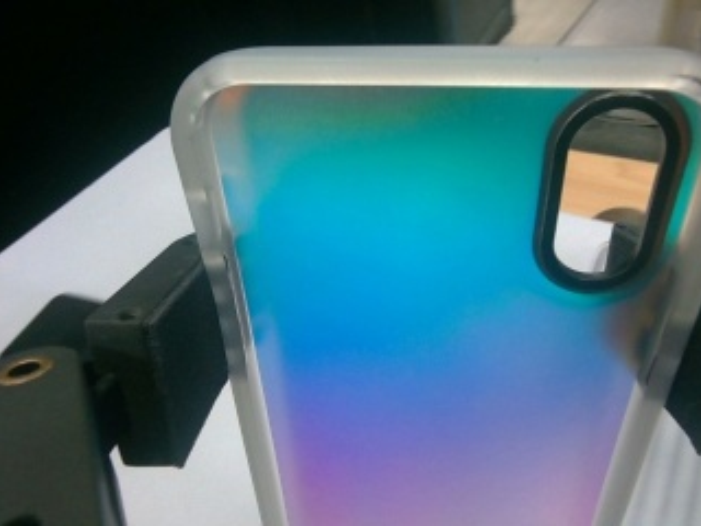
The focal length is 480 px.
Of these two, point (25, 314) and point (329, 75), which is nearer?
point (329, 75)

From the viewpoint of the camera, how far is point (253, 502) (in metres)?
0.28

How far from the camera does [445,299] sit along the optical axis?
8.1 centimetres

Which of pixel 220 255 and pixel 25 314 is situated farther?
pixel 25 314

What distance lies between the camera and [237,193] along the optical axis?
7.7cm

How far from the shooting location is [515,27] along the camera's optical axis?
2.03 metres

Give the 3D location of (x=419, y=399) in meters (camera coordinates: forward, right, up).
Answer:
(0.092, 0.014, -0.027)

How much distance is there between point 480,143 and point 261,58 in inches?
1.32

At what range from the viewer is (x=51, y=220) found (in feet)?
1.82

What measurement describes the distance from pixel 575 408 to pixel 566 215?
0.30 m

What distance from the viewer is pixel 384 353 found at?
0.09 meters

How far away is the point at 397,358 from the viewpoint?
88 mm

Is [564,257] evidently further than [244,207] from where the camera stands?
Yes

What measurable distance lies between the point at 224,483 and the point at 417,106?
283mm

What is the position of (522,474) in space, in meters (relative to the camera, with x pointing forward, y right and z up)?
(0.096, 0.036, -0.044)

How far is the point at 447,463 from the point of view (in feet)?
0.32

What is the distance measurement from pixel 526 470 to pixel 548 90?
75 millimetres
